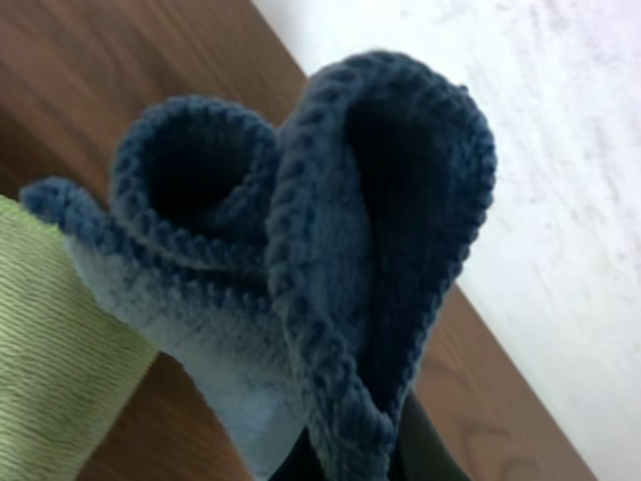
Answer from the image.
The photo places pixel 151,52 at a depth of 24 centimetres.
The camera sees pixel 152,417 at a depth of 22 centimetres.
Looking through the camera, pixel 128,39 is about 23 centimetres away.
Of the pair pixel 158,39 and pixel 582,310, the one farther out is pixel 582,310.
The depth at pixel 123,127 is 22 centimetres.
Looking through the camera, pixel 202,95 is about 25 centimetres away.
Between pixel 128,39 and pixel 123,127, the distance is 5 centimetres.
